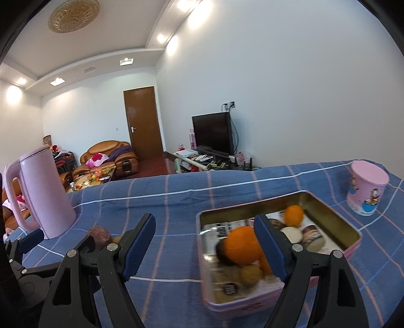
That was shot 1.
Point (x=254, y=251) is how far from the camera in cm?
14.7 cm

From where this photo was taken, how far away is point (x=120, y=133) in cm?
364.4 cm

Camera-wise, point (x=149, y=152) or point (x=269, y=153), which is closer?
point (x=269, y=153)

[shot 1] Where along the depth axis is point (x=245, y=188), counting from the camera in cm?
28.9 cm

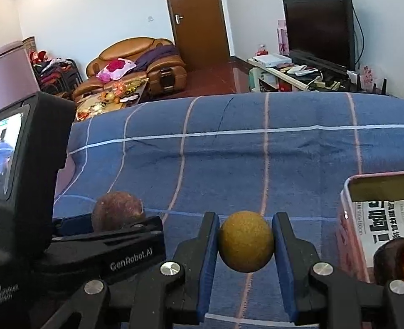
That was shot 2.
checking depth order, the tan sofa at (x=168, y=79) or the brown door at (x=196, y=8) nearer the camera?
the tan sofa

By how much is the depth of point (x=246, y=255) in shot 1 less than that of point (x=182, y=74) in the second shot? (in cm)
296.1 cm

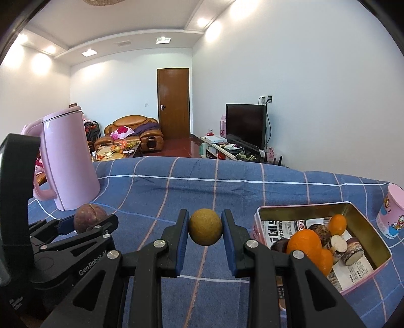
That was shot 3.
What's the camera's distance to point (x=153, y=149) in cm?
313.1 cm

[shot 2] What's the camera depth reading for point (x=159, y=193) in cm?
26.6 cm

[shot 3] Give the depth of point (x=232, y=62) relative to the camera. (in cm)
183.4 cm

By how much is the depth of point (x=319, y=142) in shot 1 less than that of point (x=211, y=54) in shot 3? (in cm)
153.2 cm

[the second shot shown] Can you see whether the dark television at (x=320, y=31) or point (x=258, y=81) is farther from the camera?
point (x=258, y=81)

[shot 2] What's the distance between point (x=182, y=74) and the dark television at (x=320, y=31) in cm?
204.3 cm

